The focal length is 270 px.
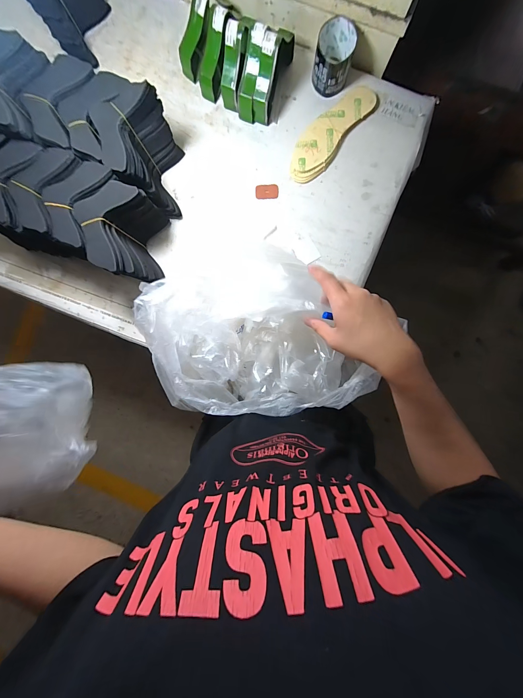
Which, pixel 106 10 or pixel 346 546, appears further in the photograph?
pixel 106 10

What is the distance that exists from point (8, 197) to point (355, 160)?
0.665m

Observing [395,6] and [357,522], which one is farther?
[395,6]

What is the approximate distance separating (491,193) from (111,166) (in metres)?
1.599

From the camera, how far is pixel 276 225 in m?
0.594

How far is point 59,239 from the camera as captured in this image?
44.8 cm

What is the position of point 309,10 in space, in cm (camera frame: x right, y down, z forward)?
(9.6, -67.0, 53.8)

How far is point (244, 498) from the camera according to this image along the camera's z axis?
0.861ft

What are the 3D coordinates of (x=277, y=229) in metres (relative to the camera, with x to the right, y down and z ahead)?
(0.036, -0.261, 0.595)

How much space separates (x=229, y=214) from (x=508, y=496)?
65.4cm

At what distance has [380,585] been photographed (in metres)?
0.187

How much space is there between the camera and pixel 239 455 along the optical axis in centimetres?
33.9

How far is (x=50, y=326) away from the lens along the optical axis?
1433mm

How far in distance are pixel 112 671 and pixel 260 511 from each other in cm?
13.3

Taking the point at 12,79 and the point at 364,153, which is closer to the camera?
the point at 12,79

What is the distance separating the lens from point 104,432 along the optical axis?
1.580m

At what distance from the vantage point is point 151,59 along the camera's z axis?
60.2cm

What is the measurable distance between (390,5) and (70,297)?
83.8cm

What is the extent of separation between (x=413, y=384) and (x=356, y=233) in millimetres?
406

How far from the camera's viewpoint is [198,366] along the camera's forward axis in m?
0.458

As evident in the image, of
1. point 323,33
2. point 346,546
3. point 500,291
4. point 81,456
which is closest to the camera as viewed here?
point 346,546

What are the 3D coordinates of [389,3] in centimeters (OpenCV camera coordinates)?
(23.1, -62.4, 49.1)

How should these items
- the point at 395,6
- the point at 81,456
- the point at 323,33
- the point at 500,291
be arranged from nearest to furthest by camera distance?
the point at 81,456
the point at 395,6
the point at 323,33
the point at 500,291
